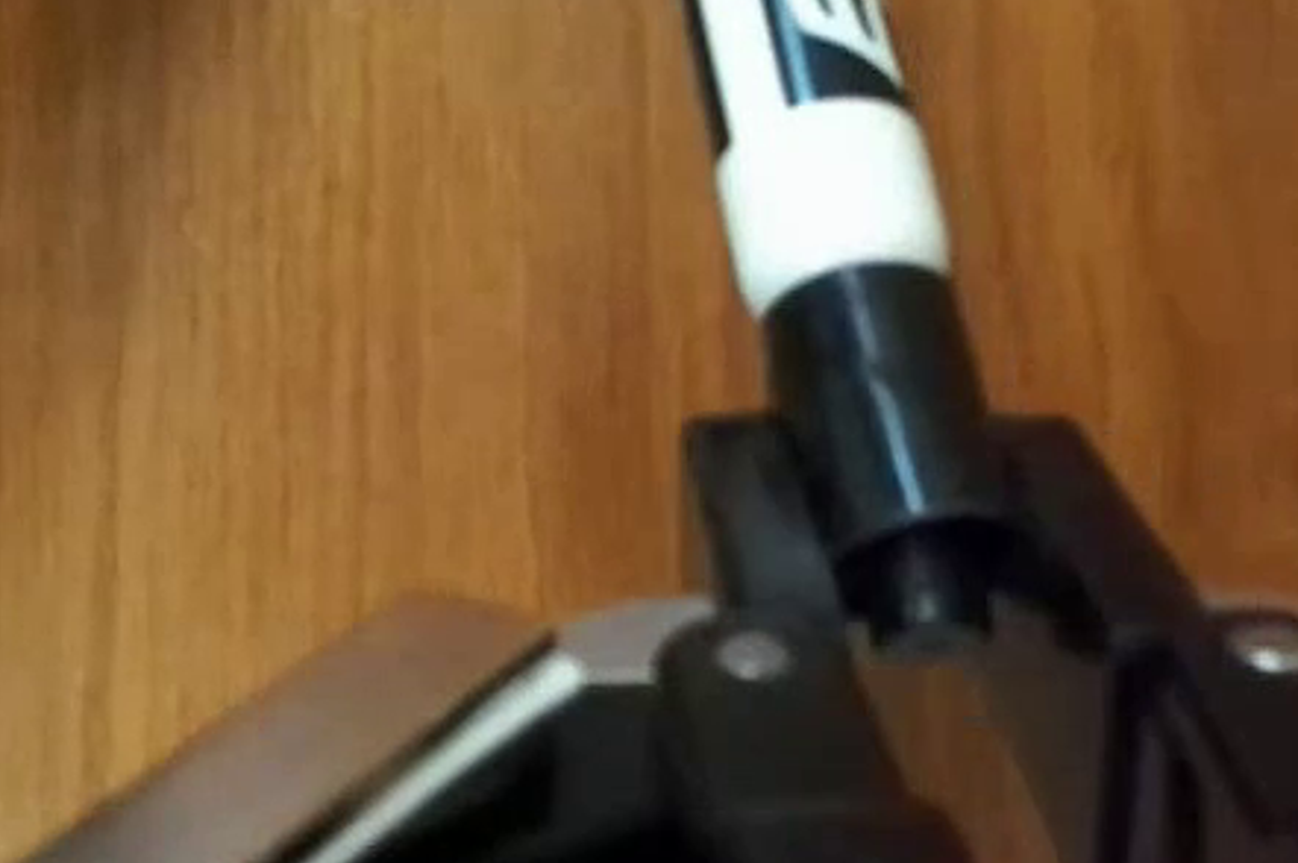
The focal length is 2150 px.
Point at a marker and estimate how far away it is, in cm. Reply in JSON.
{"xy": [835, 209], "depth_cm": 16.1}
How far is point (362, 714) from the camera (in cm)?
11.7
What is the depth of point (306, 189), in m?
0.225
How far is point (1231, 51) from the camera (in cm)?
22.7
